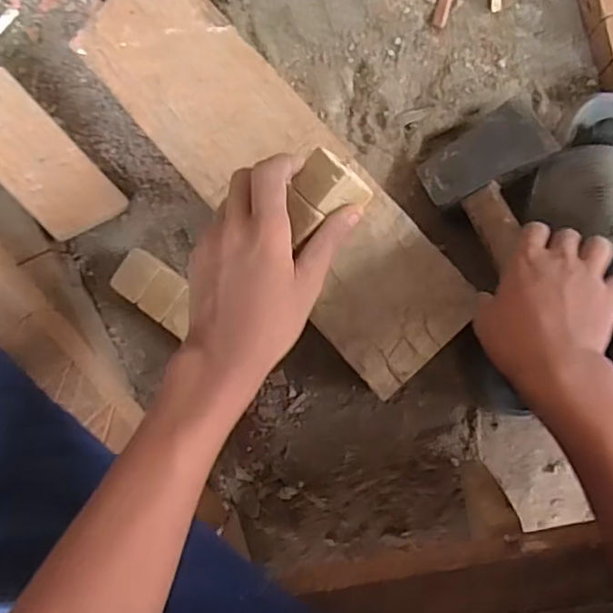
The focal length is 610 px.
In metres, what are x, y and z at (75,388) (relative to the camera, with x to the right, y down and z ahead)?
(-0.182, 0.065, 0.489)

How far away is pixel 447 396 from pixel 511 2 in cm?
36.1

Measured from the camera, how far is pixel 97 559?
0.926ft

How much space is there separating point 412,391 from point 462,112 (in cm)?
25.2

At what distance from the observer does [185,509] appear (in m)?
0.325

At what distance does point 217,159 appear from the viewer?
1.626 ft

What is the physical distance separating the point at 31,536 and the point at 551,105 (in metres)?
0.519

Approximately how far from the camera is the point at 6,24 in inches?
22.34

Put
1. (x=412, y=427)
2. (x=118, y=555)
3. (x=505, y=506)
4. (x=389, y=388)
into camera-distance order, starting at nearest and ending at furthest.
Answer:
(x=118, y=555) → (x=505, y=506) → (x=389, y=388) → (x=412, y=427)

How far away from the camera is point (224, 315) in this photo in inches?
14.05

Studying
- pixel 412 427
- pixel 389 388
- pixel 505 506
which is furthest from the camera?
pixel 412 427

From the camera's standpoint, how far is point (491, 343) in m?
0.374

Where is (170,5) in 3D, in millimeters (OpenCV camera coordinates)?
(-111, -245, 492)

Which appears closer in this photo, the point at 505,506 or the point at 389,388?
the point at 505,506

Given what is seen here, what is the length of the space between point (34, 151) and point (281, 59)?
0.232 m

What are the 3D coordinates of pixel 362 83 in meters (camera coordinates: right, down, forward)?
(0.051, -0.204, 0.550)

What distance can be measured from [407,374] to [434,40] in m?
0.305

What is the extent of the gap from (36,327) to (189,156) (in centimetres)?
18.4

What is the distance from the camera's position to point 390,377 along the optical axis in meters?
0.477

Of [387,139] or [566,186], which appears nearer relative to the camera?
[566,186]

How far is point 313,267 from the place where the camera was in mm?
366

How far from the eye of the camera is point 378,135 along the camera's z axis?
0.549 metres
